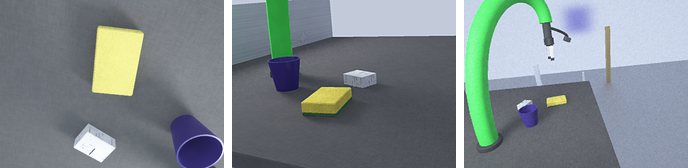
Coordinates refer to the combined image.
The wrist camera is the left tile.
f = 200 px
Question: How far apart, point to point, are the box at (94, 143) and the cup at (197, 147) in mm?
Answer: 212

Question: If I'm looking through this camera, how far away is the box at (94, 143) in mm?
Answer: 401

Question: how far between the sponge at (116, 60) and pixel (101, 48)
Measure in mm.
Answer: 32

